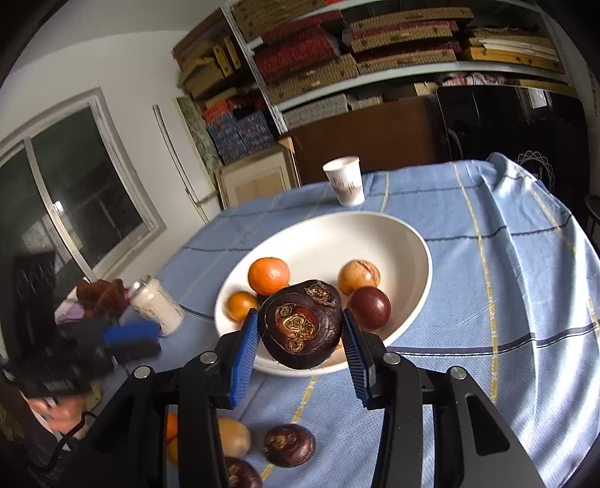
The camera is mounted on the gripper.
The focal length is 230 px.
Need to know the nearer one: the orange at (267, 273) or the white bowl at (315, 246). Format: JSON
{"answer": "orange"}

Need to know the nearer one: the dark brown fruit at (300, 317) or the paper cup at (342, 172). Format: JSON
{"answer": "dark brown fruit"}

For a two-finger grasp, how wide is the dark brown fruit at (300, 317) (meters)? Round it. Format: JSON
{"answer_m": 0.04}

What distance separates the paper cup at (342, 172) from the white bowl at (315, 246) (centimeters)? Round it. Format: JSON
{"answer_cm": 16}

